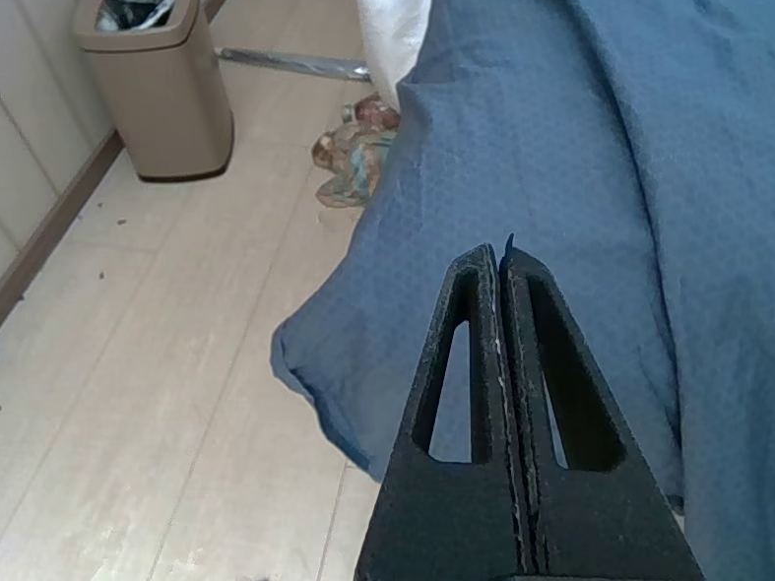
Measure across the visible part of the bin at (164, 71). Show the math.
Physical size ≈ 19.9 cm
Endpoints: (100, 90), (215, 57)
Apparent size = sqrt((215 - 100)^2 + (90 - 57)^2) = 120 px
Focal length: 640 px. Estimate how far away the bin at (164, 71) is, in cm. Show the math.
Distance from the camera = focal length * physical size / apparent size = 640 * 19.9 / 120 = 106.1 cm
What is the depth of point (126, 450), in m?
0.951
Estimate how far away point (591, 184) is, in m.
0.342
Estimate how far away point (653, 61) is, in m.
0.387
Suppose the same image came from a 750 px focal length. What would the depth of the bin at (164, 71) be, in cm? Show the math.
Distance from the camera = focal length * physical size / apparent size = 750 * 19.9 / 120 = 124.4 cm
